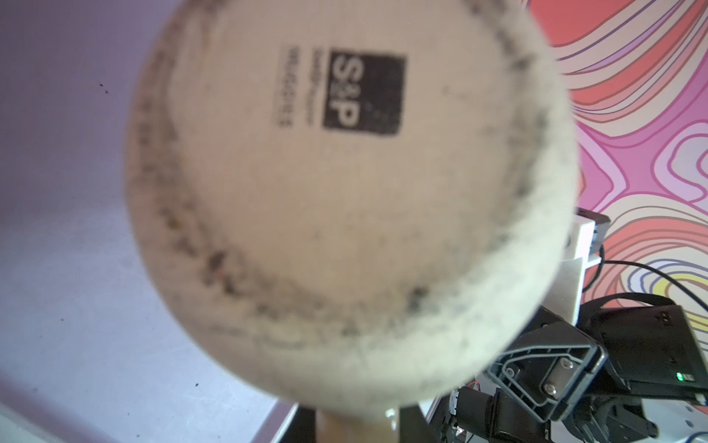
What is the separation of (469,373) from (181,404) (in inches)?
7.96

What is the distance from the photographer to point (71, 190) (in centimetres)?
14.0

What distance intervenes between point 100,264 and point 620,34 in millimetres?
749

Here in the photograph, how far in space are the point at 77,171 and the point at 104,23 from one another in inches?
3.58

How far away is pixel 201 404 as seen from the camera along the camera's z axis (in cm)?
17.6

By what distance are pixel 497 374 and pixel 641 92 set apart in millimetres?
569

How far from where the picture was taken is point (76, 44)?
147mm

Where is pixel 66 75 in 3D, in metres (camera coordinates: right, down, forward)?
(-0.167, -0.077, 0.142)

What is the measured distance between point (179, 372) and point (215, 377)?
2.6 cm

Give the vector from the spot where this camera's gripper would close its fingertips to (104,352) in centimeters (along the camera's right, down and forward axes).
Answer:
(-14.6, 2.2, 4.9)

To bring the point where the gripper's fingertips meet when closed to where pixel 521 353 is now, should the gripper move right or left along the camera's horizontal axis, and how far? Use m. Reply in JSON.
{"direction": "right", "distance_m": 0.111}

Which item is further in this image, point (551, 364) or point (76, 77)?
point (551, 364)

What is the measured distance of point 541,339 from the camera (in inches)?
6.47

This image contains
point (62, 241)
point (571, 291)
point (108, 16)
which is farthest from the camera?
point (571, 291)

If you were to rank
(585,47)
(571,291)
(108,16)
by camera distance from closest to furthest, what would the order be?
1. (108,16)
2. (571,291)
3. (585,47)

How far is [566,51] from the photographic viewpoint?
18.83 inches

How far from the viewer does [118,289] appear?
0.150m

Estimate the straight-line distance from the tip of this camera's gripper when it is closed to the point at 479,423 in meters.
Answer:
0.448

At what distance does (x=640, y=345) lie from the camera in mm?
201

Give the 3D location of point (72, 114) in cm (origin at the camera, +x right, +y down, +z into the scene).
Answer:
(-16.4, -5.5, 14.3)

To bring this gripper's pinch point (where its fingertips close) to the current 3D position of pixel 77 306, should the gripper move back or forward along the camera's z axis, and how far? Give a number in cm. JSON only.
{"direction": "forward", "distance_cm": 4.3}

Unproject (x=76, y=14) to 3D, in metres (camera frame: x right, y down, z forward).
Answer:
(-0.167, -0.113, 0.148)

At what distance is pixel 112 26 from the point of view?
0.159 m

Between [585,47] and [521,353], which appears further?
[585,47]

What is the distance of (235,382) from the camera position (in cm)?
19.4

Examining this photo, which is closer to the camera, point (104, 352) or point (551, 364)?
point (104, 352)

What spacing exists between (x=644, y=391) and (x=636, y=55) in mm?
510
